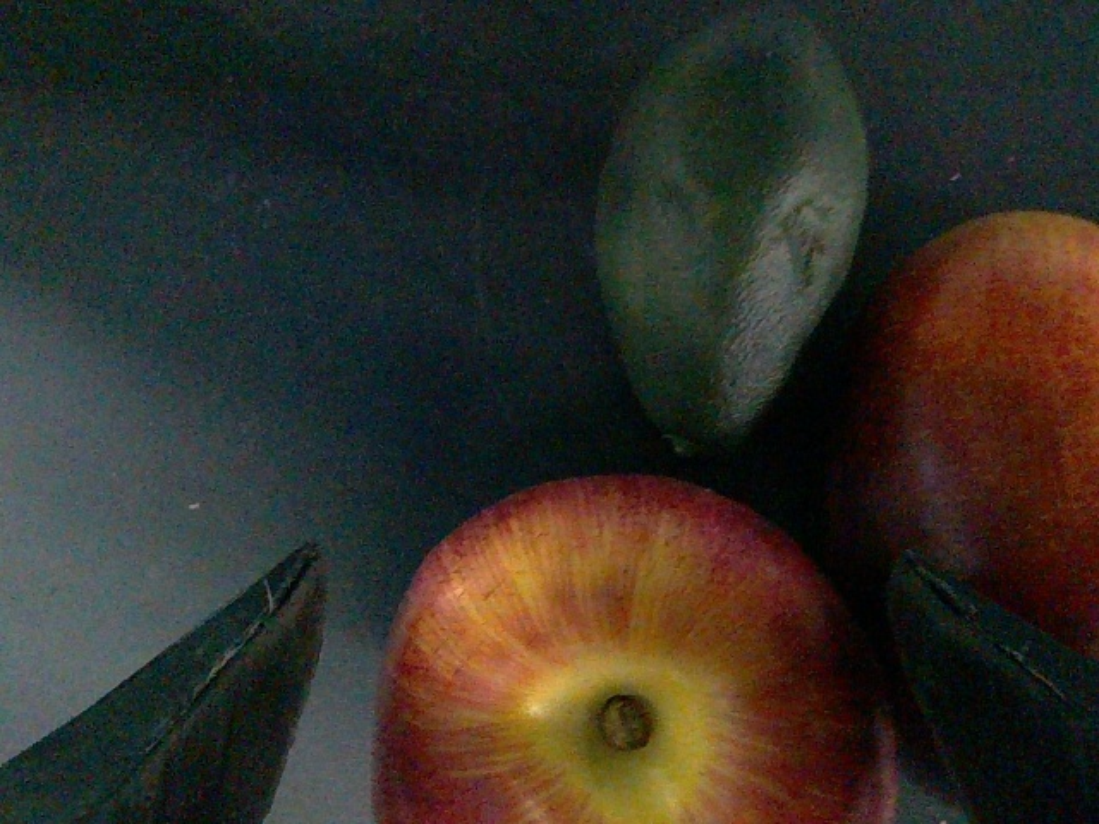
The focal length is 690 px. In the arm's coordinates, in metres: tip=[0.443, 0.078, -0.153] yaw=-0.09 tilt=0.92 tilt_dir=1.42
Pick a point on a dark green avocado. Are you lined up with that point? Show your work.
Dark green avocado: pixel (732, 224)
Going straight down, the gripper lands at: (603, 573)
Error right in the picture ≈ 0.024 m
Error up in the picture ≈ 0.062 m
Picture right, in the arm's axes = (cos(yaw), sin(yaw)) = (cos(-0.09), sin(-0.09)) = (0.996, -0.090)
Picture up, in the arm's axes = (-sin(yaw), cos(yaw)) = (0.090, 0.996)
Move = error right × picture right + error up × picture up = 0.024 × (0.996, -0.090) + 0.062 × (0.090, 0.996) = (0.029, 0.060) m
New position = tip + move = (0.443, 0.078) + (0.029, 0.060) = (0.472, 0.138) m
Distance to move = √(0.029² + 0.060²) = 0.067 m
Lined up (within 0.02 m)? 0.067 ≥ 0.02, so no
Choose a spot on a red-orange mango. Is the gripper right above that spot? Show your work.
Red-orange mango: pixel (988, 395)
Going straight down, the gripper lands at: (603, 573)
Error right in the picture ≈ 0.066 m
Error up in the picture ≈ 0.031 m
Picture right, in the arm's axes = (cos(yaw), sin(yaw)) = (cos(-0.09), sin(-0.09)) = (0.996, -0.090)
Picture up, in the arm's axes = (-sin(yaw), cos(yaw)) = (0.090, 0.996)
Move = error right × picture right + error up × picture up = 0.066 × (0.996, -0.090) + 0.031 × (0.090, 0.996) = (0.069, 0.025) m
New position = tip + move = (0.443, 0.078) + (0.069, 0.025) = (0.512, 0.103) m
Distance to move = √(0.069² + 0.025²) = 0.073 m
Lined up (within 0.02 m)? 0.073 ≥ 0.02, so no
